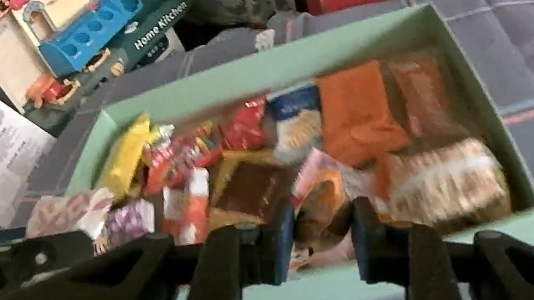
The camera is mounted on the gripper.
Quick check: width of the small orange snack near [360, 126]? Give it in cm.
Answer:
5.9
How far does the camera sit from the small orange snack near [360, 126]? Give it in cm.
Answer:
31.9
